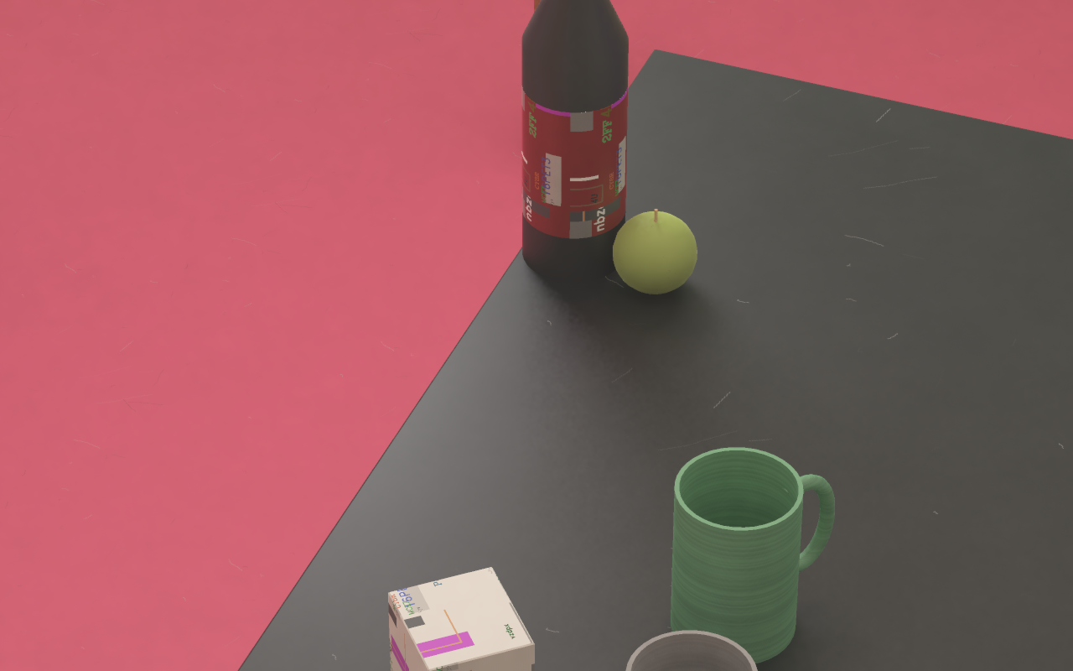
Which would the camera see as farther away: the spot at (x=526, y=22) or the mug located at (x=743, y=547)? spot at (x=526, y=22)
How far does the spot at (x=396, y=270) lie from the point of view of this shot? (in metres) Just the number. 4.05
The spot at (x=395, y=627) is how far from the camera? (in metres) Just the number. 2.22
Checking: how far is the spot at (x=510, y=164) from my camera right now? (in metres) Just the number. 4.21
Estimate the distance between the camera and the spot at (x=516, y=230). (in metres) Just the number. 4.11
